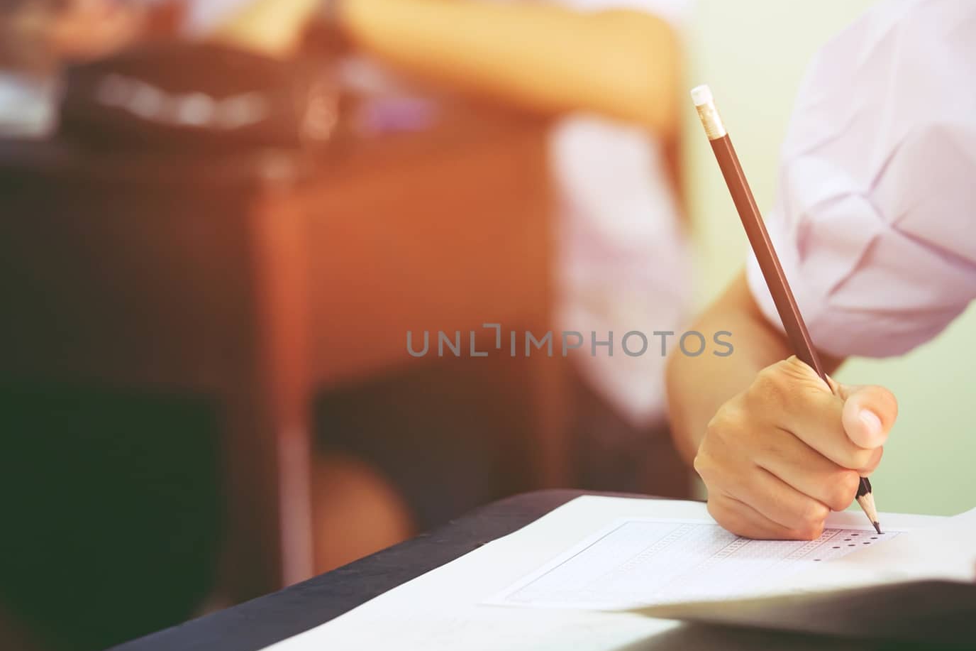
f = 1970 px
The black bag at (200, 100) from the pencil at (769, 259), distance?
=> about 34.4 inches
What is the maximum extent of the pencil at (769, 259)?
=> about 6.7 inches
wondering how long the black bag is
=> about 8.3 inches
Between the black bag and the pencil at (769, 259), which is nearer the lens?
=> the pencil
